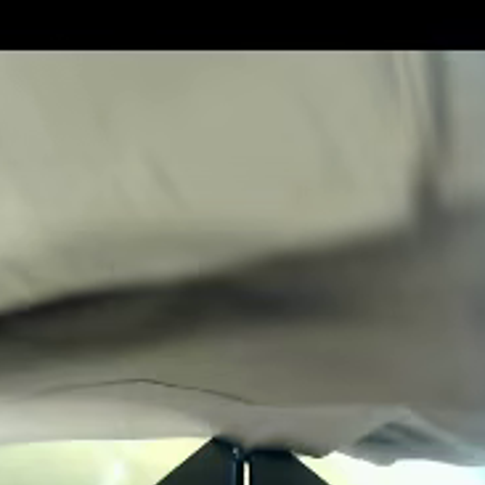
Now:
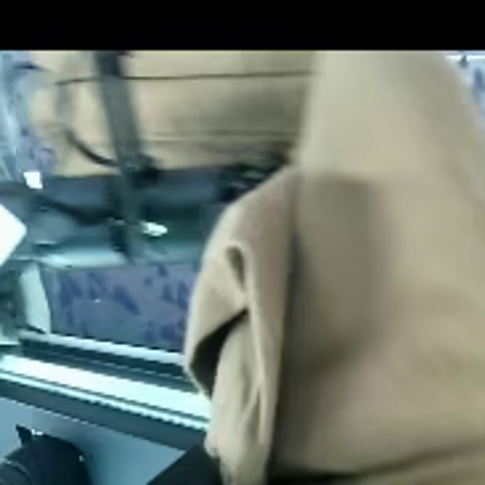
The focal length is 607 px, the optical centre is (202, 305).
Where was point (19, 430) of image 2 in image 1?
out of view
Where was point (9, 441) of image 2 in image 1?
out of view
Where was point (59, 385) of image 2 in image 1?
out of view
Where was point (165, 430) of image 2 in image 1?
out of view
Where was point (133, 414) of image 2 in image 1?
out of view
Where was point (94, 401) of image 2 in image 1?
out of view
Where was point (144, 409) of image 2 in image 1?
out of view
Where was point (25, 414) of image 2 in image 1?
out of view
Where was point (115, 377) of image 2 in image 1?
out of view
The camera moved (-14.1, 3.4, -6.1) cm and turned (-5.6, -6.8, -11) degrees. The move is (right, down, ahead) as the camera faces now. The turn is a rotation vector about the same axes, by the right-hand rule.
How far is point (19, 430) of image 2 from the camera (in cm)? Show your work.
In image 1: out of view, so can't triangulate
Estimated depth ≈ 80.7 cm
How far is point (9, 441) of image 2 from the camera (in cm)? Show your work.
In image 1: out of view, so can't triangulate
Estimated depth ≈ 83.5 cm
